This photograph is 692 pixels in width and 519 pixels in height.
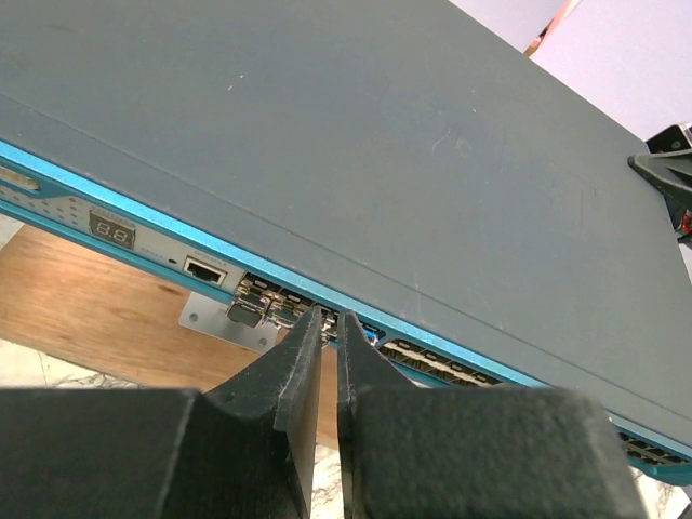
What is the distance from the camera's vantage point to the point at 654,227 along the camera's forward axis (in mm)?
316

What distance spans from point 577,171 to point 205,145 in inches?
10.12

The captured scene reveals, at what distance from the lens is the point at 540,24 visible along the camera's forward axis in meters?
0.698

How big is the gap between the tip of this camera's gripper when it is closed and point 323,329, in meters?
0.018

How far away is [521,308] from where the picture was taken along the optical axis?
0.203m

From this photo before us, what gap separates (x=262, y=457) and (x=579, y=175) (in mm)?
306

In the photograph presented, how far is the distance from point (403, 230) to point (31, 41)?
0.508ft

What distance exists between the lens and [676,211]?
14.27 inches

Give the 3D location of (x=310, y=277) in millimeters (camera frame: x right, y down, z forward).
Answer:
(-14, 5, 156)

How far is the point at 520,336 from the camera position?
19.4 cm

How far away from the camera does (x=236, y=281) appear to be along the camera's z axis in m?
0.168

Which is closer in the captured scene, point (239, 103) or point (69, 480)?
point (69, 480)

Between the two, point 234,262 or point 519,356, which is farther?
point 519,356

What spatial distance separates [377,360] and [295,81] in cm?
15.5

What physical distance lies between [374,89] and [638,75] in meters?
0.606

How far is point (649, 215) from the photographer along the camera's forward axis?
12.66 inches

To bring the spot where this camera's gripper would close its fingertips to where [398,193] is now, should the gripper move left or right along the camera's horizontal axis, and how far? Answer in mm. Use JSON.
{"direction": "right", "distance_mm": 30}

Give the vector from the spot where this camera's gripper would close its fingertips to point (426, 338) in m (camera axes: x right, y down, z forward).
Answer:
(0.037, 0.011, 0.019)

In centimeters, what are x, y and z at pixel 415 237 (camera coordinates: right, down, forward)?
(3.0, -1.2, 19.2)

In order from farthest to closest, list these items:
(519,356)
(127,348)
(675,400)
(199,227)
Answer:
(127,348) → (675,400) → (519,356) → (199,227)

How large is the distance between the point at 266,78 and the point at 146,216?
94mm

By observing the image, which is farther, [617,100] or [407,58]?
[617,100]

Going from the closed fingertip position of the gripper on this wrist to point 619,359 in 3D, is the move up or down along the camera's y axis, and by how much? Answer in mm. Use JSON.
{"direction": "down", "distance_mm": 31}

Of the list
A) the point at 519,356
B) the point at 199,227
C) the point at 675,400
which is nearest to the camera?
the point at 199,227

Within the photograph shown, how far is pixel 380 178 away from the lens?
198 mm

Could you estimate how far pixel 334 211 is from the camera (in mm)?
176

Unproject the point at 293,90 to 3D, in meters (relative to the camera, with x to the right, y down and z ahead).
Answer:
(-0.026, -0.082, 0.198)
